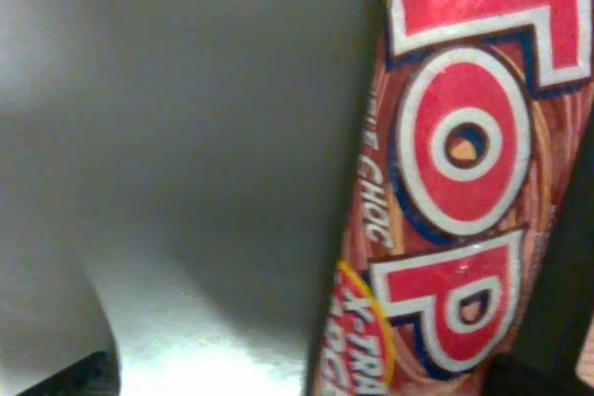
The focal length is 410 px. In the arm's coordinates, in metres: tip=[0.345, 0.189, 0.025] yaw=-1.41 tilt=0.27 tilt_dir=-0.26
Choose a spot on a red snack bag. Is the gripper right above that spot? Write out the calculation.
Red snack bag: pixel (491, 63)
Spot straight below the gripper: (291, 362)
Offset right in the image ~ 0.032 m
Offset up in the image ~ 0.067 m
Image right, in the arm's axes = (cos(yaw), sin(yaw)) = (cos(-1.41), sin(-1.41)) = (0.160, -0.987)
Image up, in the arm's axes = (-sin(yaw), cos(yaw)) = (0.987, 0.160)
Move = offset right * image right + offset up * image up = 0.032 * (0.160, -0.987) + 0.067 * (0.987, 0.160) = (0.071, -0.021) m
Target = tip + move = (0.345, 0.189) + (0.071, -0.021) = (0.416, 0.168) m
Length of the move = sqrt(0.071**2 + (-0.021)**2) = 0.074 m
Lined up (within 0.02 m)? 0.074 >= 0.02, so no
